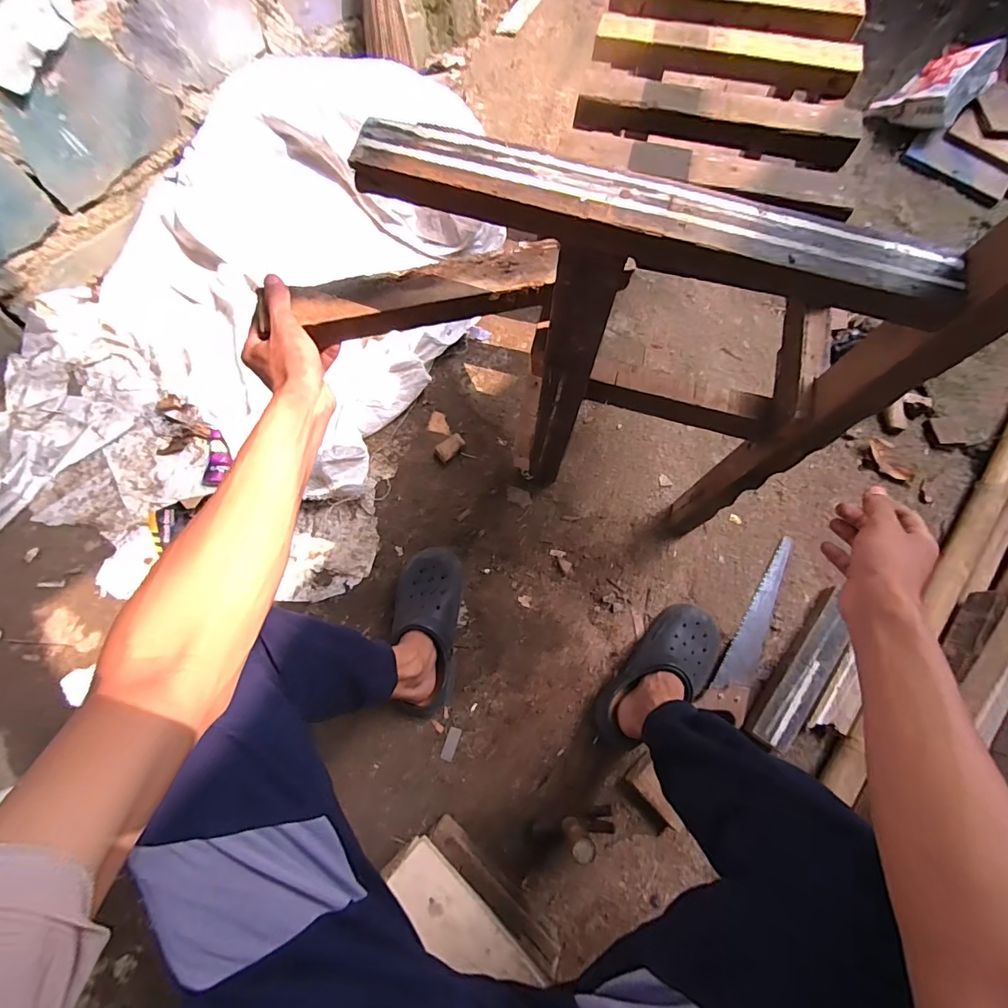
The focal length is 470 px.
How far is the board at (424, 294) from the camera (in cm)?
48.1
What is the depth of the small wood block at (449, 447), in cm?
94.1
